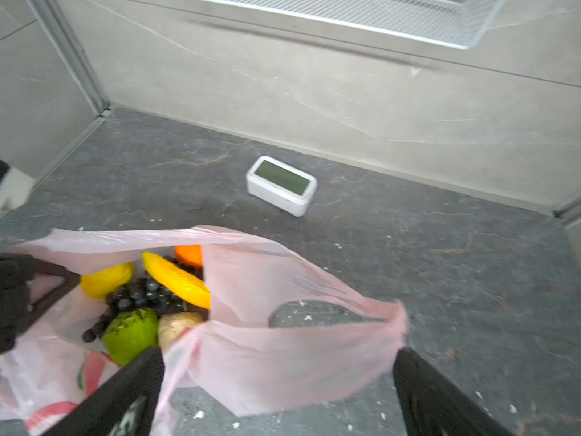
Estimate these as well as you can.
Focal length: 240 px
how far away is point (531, 412) from the camera in this shot
I need it in mm.
Answer: about 373 millimeters
Find the distance between point (243, 97) and the camera. I need it in mm.
Answer: about 565 millimeters
Along the viewing direction, how far away is point (290, 100), in mm?
Answer: about 543 millimeters
Seen from the camera, which is farther off, point (125, 126) or point (329, 216)?
Answer: point (125, 126)
point (258, 139) further than 300 millimeters from cam
True or false?
Answer: true
Could you check if point (551, 193) is closer to the camera than 400 millimeters? True or false?
Answer: false
